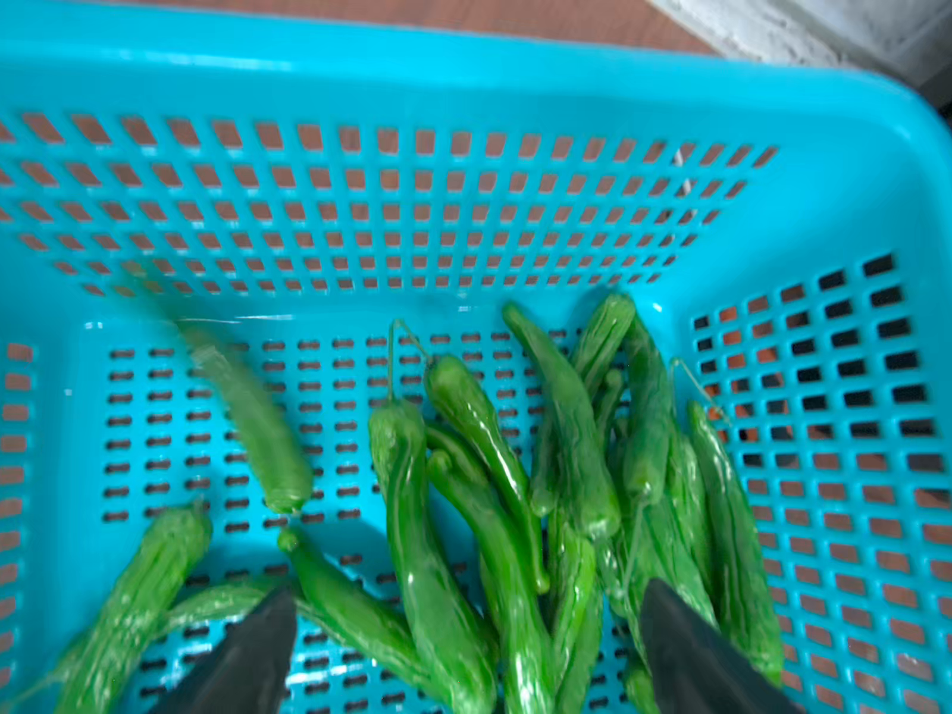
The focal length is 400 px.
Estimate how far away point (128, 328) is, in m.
0.173
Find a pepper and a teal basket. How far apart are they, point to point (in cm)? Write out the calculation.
Pepper: at (745, 608), depth ≈ 16.0 cm
Teal basket: at (344, 179), depth ≈ 12.5 cm
Offset in the image plane ≈ 20.8 cm
Depth offset = 16.0 - 12.5 = 3.5 cm
Total distance = sqrt(offset in the image plane^2 + depth offset^2) = sqrt(20.8^2 + 3.5^2) = 21.1 cm
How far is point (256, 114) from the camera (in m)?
0.102
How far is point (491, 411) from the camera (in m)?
0.171
